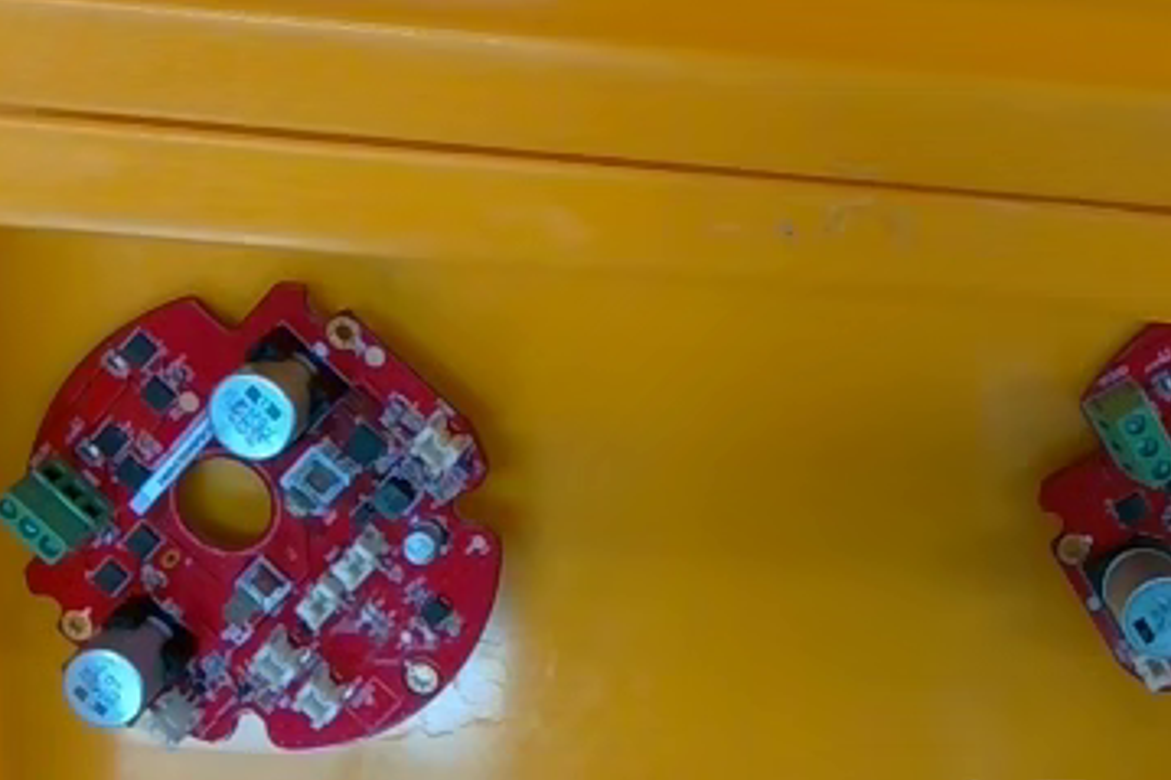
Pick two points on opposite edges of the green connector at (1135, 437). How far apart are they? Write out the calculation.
Physical size ≈ 2.1 cm
Edges: (1106, 388), (1163, 483)
Size in pixels = √((1163 - 1106)² + (483 - 388)²) = 111 px
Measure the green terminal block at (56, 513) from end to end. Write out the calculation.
Physical size ≈ 1.6 cm
Edges: (23, 480), (85, 542)
Size in pixels = √((85 - 23)² + (542 - 480)²) = 88 px
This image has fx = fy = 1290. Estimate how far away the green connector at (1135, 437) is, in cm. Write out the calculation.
Depth = focal length · physical size / size in pixels = 1290 · 2.1 / 111 = 24.4 cm
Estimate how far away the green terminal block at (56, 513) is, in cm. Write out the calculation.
Depth = focal length · physical size / size in pixels = 1290 · 1.6 / 88 = 23.5 cm
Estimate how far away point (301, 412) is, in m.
0.221
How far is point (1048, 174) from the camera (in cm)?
16.6
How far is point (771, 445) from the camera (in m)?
0.248
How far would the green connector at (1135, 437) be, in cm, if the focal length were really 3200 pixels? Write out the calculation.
Depth = focal length · physical size / size in pixels = 3200 · 2.1 / 111 = 60.5 cm
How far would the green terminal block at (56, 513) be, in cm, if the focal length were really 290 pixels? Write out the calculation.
Depth = focal length · physical size / size in pixels = 290 · 1.6 / 88 = 5.3 cm
